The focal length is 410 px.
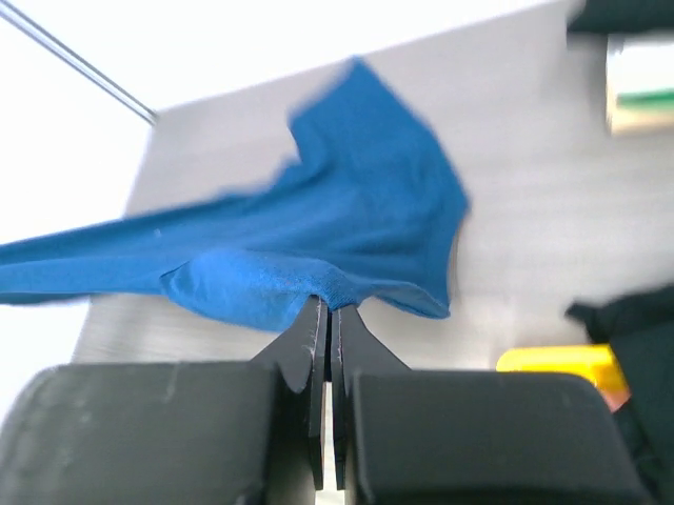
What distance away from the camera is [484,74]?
562mm

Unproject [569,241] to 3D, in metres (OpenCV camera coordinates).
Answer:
(0.246, -0.011, 0.437)

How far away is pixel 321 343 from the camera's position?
96mm

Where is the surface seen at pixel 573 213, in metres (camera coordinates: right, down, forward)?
(0.256, -0.042, 0.445)

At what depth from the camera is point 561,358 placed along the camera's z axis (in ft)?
1.138

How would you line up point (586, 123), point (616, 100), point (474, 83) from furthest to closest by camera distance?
point (474, 83), point (586, 123), point (616, 100)

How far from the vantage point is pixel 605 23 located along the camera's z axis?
36.2 centimetres

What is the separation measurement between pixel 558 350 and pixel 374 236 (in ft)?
0.731

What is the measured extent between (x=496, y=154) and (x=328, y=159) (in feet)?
0.786

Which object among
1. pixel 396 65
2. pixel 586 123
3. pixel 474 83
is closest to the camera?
pixel 586 123

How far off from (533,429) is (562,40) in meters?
0.631

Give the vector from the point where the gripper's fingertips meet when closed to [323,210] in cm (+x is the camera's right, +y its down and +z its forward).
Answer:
(-1.7, -7.4, 41.2)

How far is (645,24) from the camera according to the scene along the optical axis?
0.347 m

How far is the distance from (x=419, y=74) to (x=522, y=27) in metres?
0.148

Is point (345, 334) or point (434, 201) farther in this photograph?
point (434, 201)

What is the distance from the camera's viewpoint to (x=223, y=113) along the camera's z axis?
0.822m

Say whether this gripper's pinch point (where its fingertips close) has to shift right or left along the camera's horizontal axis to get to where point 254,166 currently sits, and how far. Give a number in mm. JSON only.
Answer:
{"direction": "left", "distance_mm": 144}

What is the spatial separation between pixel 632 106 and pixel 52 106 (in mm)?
957

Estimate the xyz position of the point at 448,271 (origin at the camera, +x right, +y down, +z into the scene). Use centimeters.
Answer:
(12.7, 2.3, 48.0)

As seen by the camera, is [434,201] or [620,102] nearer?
[620,102]

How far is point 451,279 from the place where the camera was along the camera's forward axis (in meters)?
0.484

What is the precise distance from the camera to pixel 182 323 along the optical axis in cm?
66.6

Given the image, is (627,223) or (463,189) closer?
(627,223)

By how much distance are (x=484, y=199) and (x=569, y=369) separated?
0.737 feet

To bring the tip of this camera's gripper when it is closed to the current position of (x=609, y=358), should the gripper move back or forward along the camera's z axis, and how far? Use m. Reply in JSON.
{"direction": "forward", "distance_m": 0.180}

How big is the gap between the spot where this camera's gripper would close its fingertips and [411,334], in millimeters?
354

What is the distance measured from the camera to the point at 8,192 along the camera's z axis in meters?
0.740
